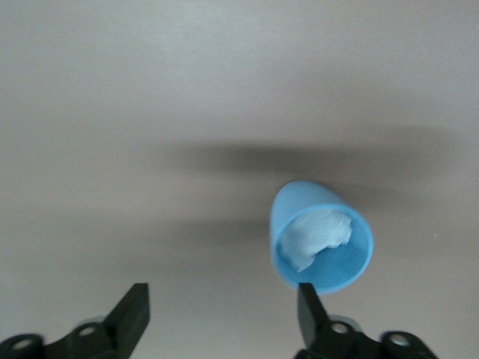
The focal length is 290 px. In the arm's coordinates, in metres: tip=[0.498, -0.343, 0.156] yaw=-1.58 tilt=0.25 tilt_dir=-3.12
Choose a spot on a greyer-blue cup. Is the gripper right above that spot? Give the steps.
Greyer-blue cup: at (337, 271)
Going straight down, the gripper lands at: (230, 190)
Offset right in the image ≈ 0.095 m
Offset up in the image ≈ -0.047 m
Image right, in the arm's axes = (cos(yaw), sin(yaw)) = (cos(-1.58), sin(-1.58)) = (-0.009, -1.000)
Image up, in the arm's axes = (-sin(yaw), cos(yaw)) = (1.000, -0.009)
Move = offset right × image right + offset up × image up = 0.095 × (-0.009, -1.000) + (-0.047) × (1.000, -0.009) = (-0.048, -0.095) m
Target = tip + move = (0.498, -0.343) + (-0.048, -0.095) = (0.450, -0.438) m
Length of the move = √((-0.048)² + (-0.095)²) = 0.106 m
Lined up (within 0.02 m)? 0.106 ≥ 0.02, so no
